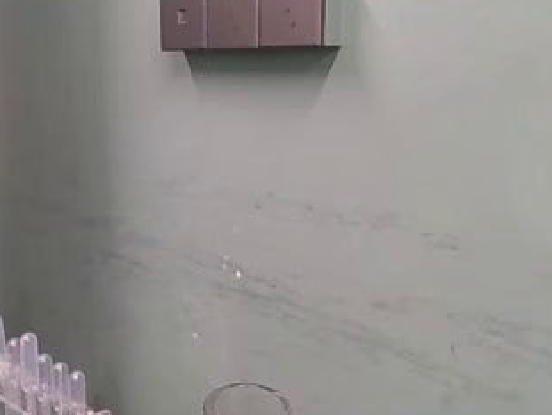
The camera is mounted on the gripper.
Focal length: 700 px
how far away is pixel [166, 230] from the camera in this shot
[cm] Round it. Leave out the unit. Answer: 101
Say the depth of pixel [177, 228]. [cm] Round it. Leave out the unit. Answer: 99
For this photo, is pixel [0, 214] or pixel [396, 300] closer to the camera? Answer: pixel [396, 300]
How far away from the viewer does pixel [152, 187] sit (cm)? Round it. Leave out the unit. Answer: 102
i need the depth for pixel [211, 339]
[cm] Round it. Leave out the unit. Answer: 97
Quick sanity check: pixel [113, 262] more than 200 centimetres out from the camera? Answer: no
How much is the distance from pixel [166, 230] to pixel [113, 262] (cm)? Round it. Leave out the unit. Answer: 15
